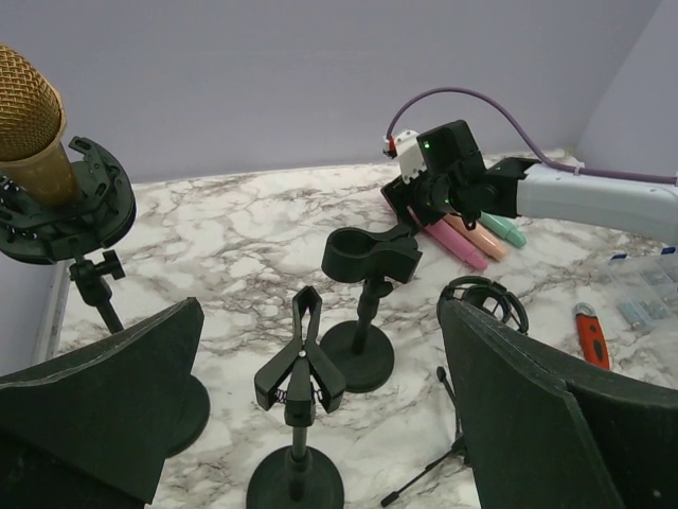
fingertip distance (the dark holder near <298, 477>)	0.29 meters
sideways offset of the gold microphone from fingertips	0.14 meters left
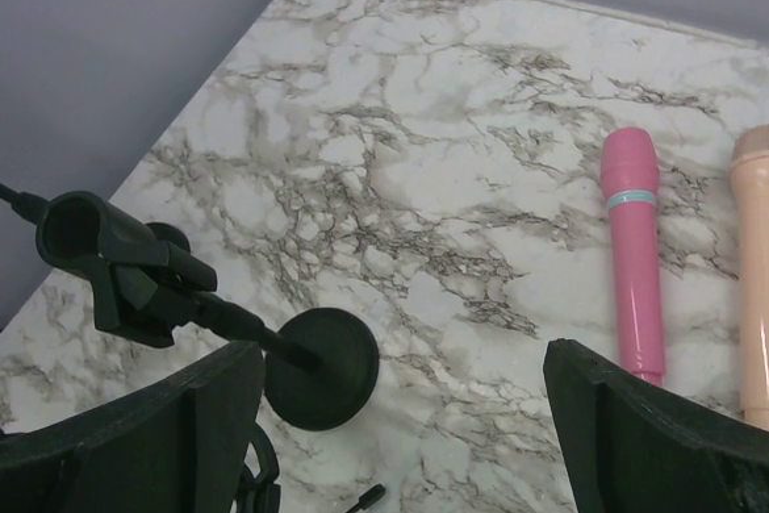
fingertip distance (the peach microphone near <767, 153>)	0.36 meters
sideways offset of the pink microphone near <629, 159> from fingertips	0.17 meters right
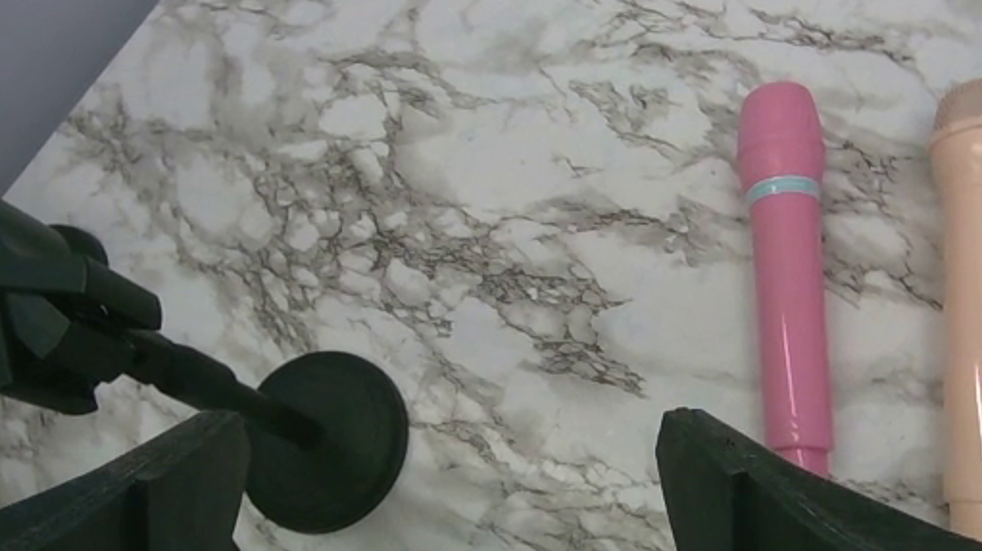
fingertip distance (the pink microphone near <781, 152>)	0.31 meters
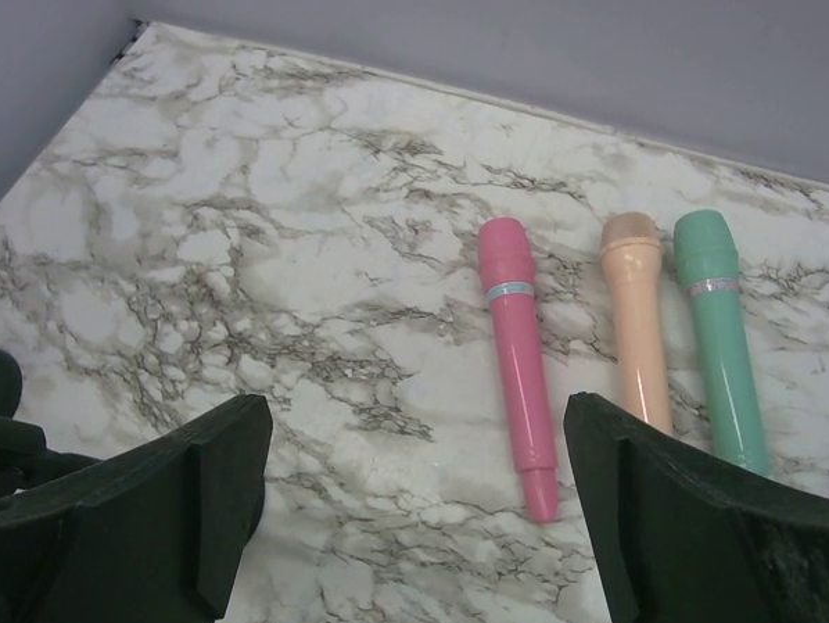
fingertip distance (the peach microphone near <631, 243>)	0.32 meters
